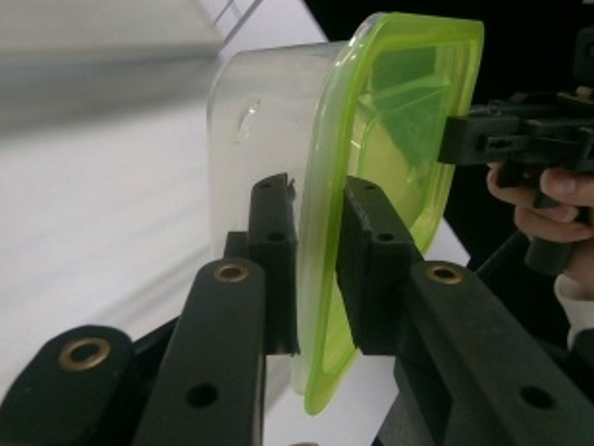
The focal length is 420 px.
Operator: The surface at [423, 385] vs the surface at [205, 93]: is the first one nearer the camera? (yes/no)
Robot: yes
Operator: From the camera's point of view, which is nearer: the surface at [375, 219] or the surface at [157, 145]?
Robot: the surface at [375, 219]
Operator: Looking at this photo, what's the depth of the surface at [373, 203] in centimeters?
Robot: 9.8 centimetres
Operator: The surface at [324, 153] — depth in centimeters?
Robot: 9.9 centimetres
Operator: Can you tell how far the surface at [365, 333] is from the camera in centimeters?
Robot: 8.8 centimetres
